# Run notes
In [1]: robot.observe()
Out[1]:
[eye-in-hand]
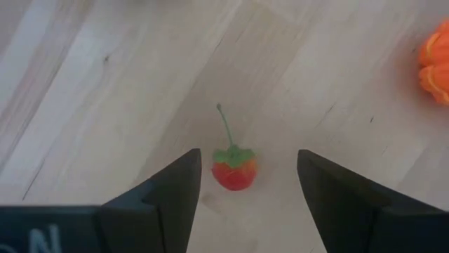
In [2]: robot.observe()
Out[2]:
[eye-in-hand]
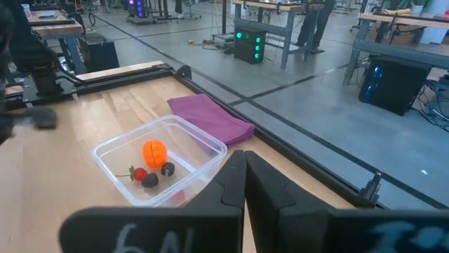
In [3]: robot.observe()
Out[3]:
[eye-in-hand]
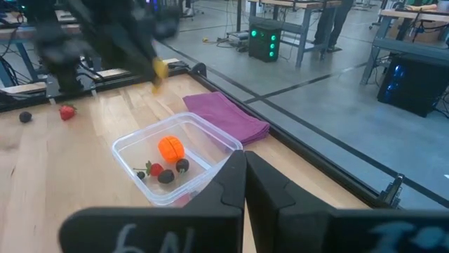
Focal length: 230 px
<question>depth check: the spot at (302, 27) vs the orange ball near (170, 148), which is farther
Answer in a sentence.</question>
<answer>Seen from the camera, of the spot at (302, 27) and the orange ball near (170, 148) the further one is the spot at (302, 27).</answer>
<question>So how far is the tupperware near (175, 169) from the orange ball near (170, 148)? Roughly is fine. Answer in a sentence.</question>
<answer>The estimated distance from the orange ball near (170, 148) to the tupperware near (175, 169) is 4 centimeters.</answer>
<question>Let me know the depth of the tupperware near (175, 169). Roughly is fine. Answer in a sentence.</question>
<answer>Measured from the camera, the tupperware near (175, 169) is 42 centimeters away.</answer>
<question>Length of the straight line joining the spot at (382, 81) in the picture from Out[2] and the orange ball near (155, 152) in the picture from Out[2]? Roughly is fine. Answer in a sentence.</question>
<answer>A string stretched from the spot at (382, 81) in the picture from Out[2] to the orange ball near (155, 152) in the picture from Out[2] would measure 282 centimeters.</answer>
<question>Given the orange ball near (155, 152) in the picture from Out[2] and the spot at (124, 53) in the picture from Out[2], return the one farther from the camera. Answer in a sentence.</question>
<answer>Depth comparison of the orange ball near (155, 152) in the picture from Out[2] and the spot at (124, 53) in the picture from Out[2]: the farther is the spot at (124, 53) in the picture from Out[2].</answer>
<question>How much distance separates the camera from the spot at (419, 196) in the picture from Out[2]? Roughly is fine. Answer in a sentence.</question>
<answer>Measured from the camera, the spot at (419, 196) in the picture from Out[2] is 150 centimeters away.</answer>
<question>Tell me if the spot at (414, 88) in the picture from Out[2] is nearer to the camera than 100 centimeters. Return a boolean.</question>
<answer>false</answer>
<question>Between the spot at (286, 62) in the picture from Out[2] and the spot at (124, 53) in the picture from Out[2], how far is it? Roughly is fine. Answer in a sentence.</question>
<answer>The 3D distance between the spot at (124, 53) in the picture from Out[2] and the spot at (286, 62) in the picture from Out[2] comes to 272 centimeters.</answer>
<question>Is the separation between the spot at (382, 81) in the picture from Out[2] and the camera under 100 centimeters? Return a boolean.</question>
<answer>false</answer>
